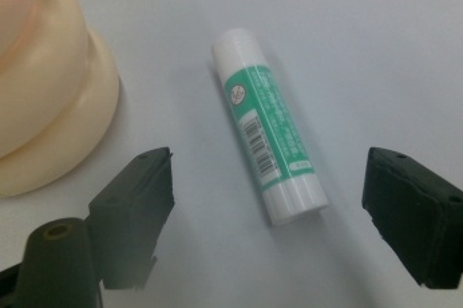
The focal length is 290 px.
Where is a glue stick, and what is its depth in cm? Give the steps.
Pixel: (284, 170)
Endpoints: (239, 134), (289, 114)
Size in the image = √((289 - 239)² + (134 - 114)²) = 54 px
Real size ≈ 2.4 cm
Distance = focal length · real size / size in the image = 290 · 2.4 / 54 = 12.9 cm
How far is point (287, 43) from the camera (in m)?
0.17
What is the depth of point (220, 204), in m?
0.14
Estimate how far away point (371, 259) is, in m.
0.13
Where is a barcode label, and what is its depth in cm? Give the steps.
Pixel: (264, 161)
Endpoints: (246, 114), (270, 179)
Size in the image = √((270 - 246)² + (179 - 114)²) = 69 px
Real size ≈ 3.2 cm
Distance = focal length · real size / size in the image = 290 · 3.2 / 69 = 13.4 cm
